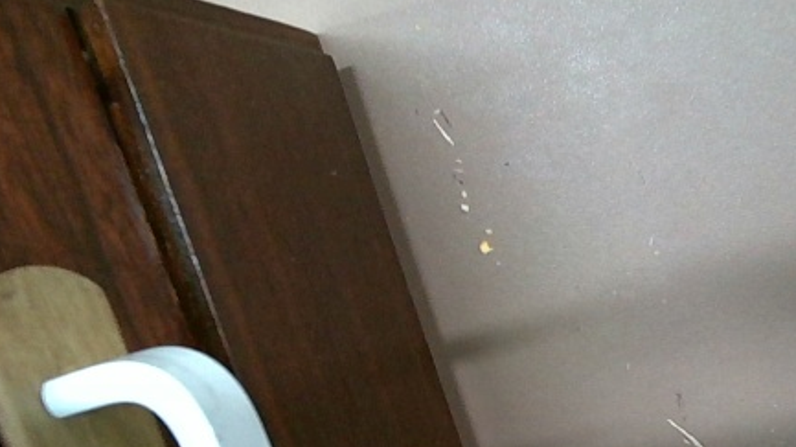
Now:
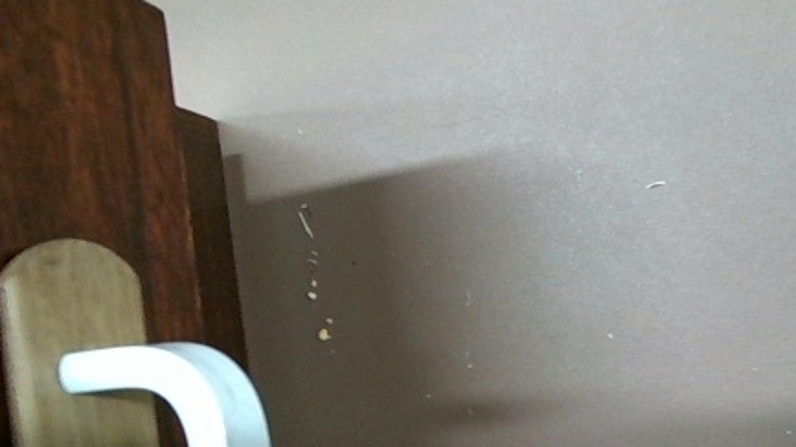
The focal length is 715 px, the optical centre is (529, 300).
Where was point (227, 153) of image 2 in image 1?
[339, 67]
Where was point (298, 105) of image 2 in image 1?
out of view
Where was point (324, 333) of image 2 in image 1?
[485, 246]
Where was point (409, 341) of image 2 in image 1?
[582, 238]
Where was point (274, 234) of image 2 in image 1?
[409, 149]
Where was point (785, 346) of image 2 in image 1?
out of view
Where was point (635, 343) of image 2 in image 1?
out of view
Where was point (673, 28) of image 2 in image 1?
out of view
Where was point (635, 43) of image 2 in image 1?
out of view
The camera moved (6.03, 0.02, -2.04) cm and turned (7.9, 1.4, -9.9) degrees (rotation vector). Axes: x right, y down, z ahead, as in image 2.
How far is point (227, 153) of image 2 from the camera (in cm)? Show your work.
Same point in image 1: (339, 67)
Lens distortion: small
With the camera's turn undone = (339, 67) rotated by (-7.9, -1.4, 9.9) degrees = (361, 141)
Parallax in x = 361 - 227 = 134 px
Pixels from centre = 361 - 529 = -168 px
Depth = (focal length * move right - pixels from centre * move ahead) / parallax = (715 * 6.03 - (-168) * (-2.04)) / 134 = (4311.45 - 342.72) / 134 = 3968.73 / 134 = 29.6 cm
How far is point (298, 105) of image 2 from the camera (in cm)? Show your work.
Same point in image 1: out of view, so can't triangulate
Depth by eye ≈ 28.7 cm
